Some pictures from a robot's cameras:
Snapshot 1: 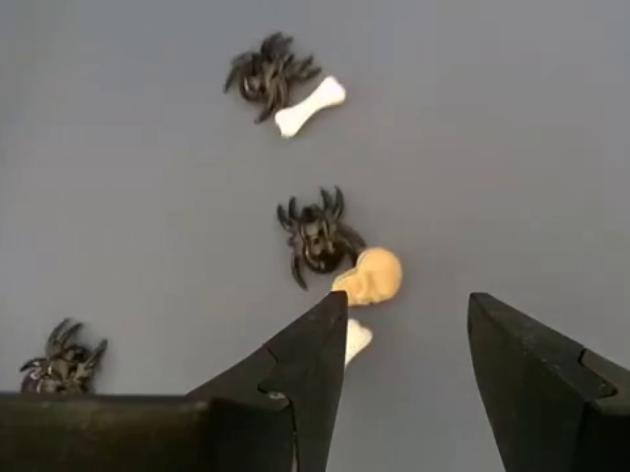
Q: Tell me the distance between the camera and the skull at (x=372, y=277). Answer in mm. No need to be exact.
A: 123 millimeters.
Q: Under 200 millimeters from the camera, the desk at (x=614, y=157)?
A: Yes.
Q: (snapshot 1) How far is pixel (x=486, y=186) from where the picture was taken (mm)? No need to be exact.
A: 132 millimeters.
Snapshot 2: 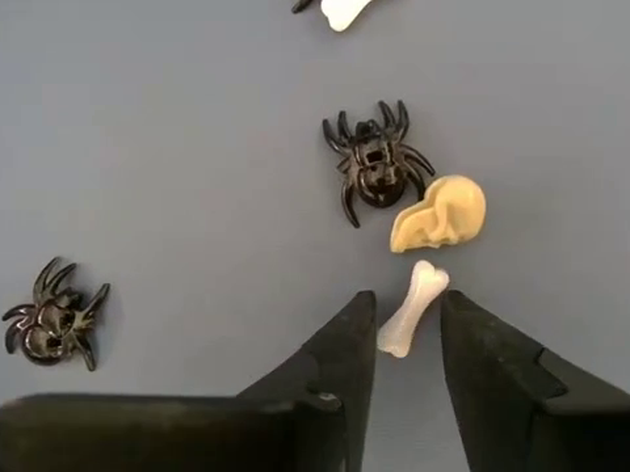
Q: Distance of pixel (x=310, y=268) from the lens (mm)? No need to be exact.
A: 112 millimeters.
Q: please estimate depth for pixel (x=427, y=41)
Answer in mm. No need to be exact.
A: 108 millimeters.
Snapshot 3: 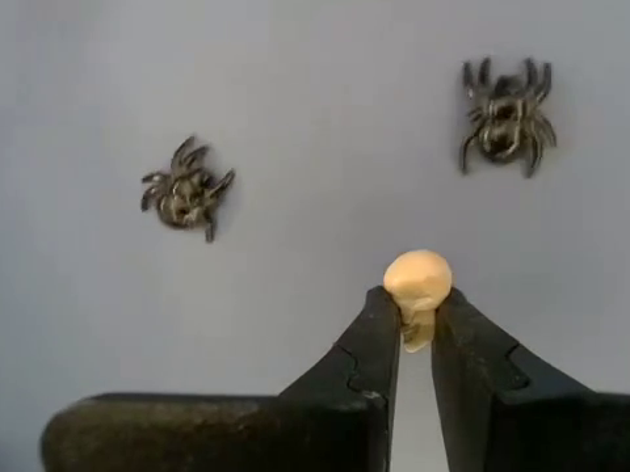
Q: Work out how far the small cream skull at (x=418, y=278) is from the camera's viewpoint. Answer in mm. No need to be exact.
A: 95 millimeters.
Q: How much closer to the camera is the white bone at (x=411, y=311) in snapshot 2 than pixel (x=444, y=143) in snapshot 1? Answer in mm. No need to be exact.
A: 34 millimeters.
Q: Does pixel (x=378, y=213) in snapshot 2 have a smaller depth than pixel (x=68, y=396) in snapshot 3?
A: Yes.
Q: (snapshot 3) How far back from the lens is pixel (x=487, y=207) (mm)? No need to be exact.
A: 114 millimeters.
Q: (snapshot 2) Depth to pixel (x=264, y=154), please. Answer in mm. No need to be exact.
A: 114 millimeters.
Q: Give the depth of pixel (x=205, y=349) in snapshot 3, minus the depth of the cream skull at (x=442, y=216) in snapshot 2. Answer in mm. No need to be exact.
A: 49 millimeters.
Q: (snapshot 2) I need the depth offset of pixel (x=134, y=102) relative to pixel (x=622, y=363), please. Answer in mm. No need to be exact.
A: 21 millimeters.
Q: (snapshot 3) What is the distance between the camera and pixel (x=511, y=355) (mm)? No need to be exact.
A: 67 millimeters.
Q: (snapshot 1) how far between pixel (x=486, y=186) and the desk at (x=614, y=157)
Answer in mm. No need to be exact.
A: 42 millimeters.
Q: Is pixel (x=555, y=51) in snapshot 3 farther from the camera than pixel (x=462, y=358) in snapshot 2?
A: Yes.
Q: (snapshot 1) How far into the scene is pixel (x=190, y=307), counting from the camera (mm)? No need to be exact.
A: 144 millimeters.
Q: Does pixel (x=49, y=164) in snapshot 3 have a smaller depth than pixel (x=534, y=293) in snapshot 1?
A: No.
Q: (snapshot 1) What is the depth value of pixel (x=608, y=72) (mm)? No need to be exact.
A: 131 millimeters.
